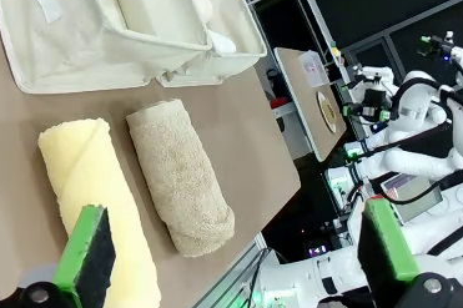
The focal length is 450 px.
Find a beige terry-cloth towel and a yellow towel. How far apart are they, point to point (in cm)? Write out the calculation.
Beige terry-cloth towel: at (195, 211), depth: about 55.9 cm
Yellow towel: at (84, 168), depth: about 41.7 cm
Offset across the image: about 12.4 cm
Depth offset = 55.9 - 41.7 = 14.2 cm
Straight-line distance = sqrt(offset across the image^2 + depth offset^2) = sqrt(12.4^2 + 14.2^2) = 18.9 cm
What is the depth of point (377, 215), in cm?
12.8
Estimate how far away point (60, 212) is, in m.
0.422
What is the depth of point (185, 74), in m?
0.753
